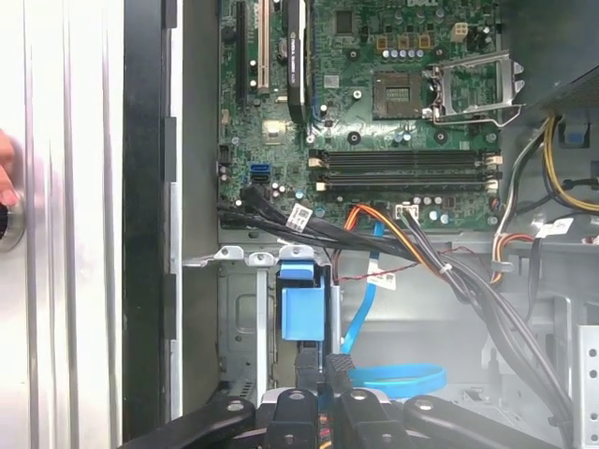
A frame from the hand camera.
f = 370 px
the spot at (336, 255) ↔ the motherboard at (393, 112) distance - 14.4 cm
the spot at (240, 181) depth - 33.1 cm
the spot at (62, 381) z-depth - 35.7 cm
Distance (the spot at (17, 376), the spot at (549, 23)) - 54.7 cm
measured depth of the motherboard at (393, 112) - 32.6 cm
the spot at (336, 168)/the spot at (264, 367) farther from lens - The spot at (336, 168)
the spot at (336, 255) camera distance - 27.4 cm
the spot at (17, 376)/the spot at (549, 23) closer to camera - The spot at (549, 23)
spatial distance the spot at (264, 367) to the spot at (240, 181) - 18.4 cm
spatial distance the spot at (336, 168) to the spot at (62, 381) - 33.1 cm
